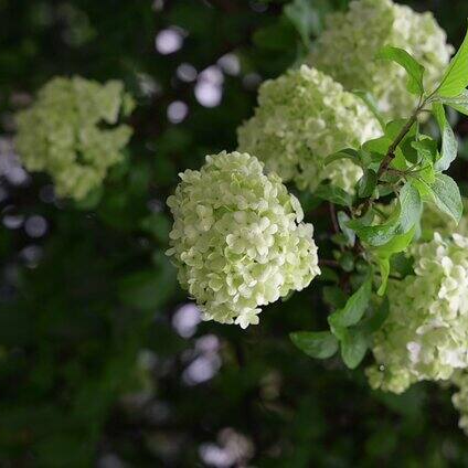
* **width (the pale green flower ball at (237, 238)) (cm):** 10
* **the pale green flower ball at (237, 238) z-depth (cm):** 91
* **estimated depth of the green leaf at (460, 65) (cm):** 90
